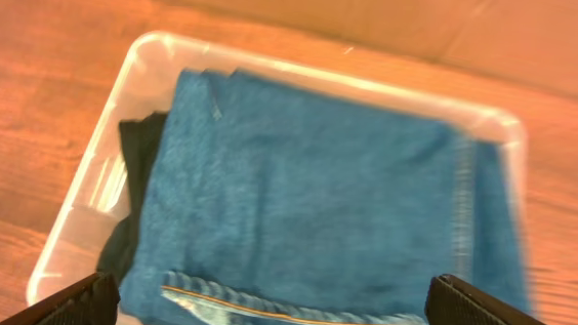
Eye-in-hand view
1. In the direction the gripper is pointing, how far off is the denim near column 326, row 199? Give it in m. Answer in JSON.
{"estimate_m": 0.193}
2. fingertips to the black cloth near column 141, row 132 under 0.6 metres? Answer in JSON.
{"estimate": true}
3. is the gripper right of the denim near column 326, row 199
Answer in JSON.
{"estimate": false}
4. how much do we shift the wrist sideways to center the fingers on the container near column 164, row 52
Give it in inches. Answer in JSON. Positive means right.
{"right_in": -4.4}
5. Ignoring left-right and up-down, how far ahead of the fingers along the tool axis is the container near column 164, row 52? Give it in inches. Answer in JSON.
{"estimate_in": 11.3}
